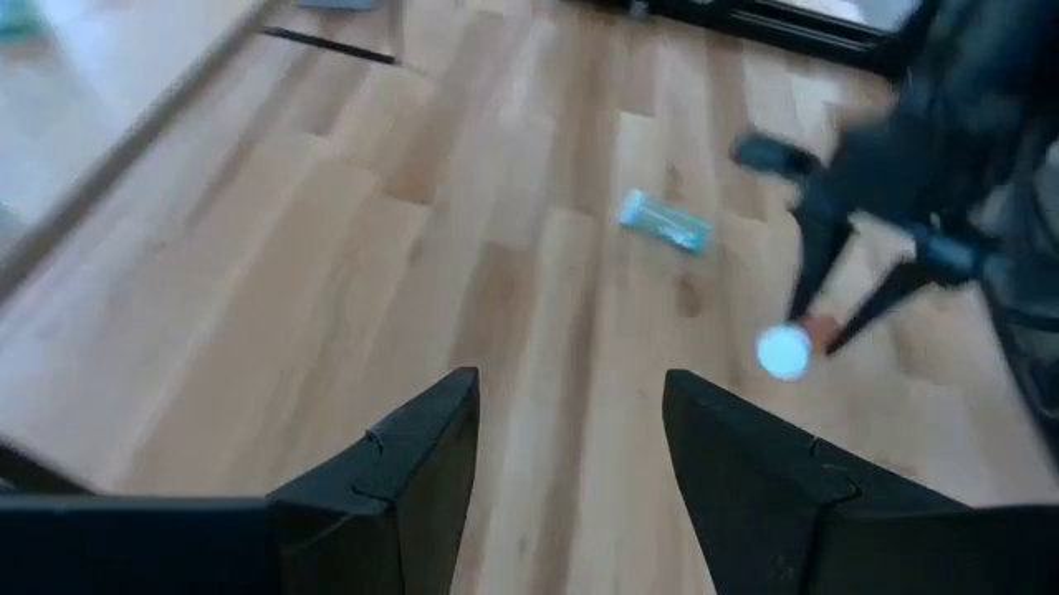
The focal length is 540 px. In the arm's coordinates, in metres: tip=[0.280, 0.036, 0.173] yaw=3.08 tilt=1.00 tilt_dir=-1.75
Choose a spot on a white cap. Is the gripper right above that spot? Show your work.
White cap: pixel (785, 346)
Spot straight below the gripper: (491, 570)
Offset right in the picture ~ 0.195 m
Offset up in the picture ~ 0.143 m
Picture right, in the arm's axes = (cos(yaw), sin(yaw)) = (cos(3.08), sin(3.08)) = (-0.998, 0.062)
Picture up, in the arm's axes = (-sin(yaw), cos(yaw)) = (-0.062, -0.998)
Move = offset right * picture right + offset up * picture up = 0.195 * (-0.998, 0.062) + 0.143 * (-0.062, -0.998) = (-0.203, -0.131) m
Goal = tip + move = (0.280, 0.036) + (-0.203, -0.131) = (0.077, -0.095) m
Distance to move = sqrt((-0.203)**2 + (-0.131)**2) = 0.242 m
Lined up (within 0.02 m)? 0.242 >= 0.02, so no
